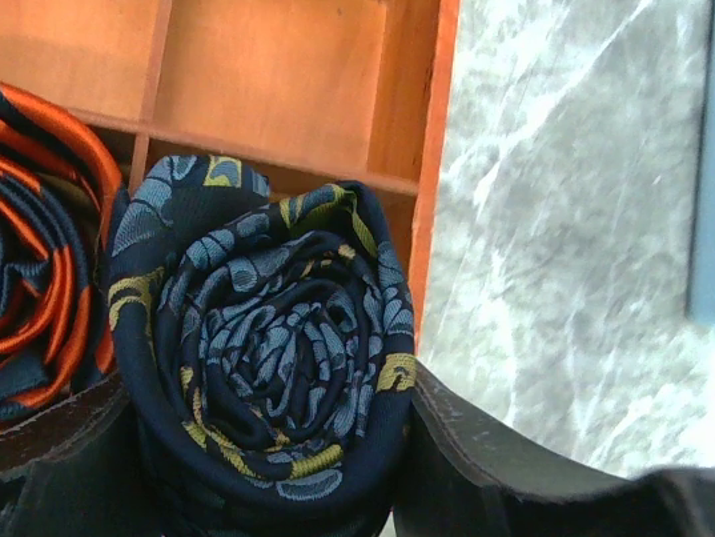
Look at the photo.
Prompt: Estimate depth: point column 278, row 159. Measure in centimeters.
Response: Around 16.7 centimeters.

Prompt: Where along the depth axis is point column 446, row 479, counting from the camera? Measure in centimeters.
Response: Roughly 8.2 centimeters from the viewpoint.

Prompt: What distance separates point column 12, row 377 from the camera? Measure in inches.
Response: Roughly 5.1 inches from the viewpoint.

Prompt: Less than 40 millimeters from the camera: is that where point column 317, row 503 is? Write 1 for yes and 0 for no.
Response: 0

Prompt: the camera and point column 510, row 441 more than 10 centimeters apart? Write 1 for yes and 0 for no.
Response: 0

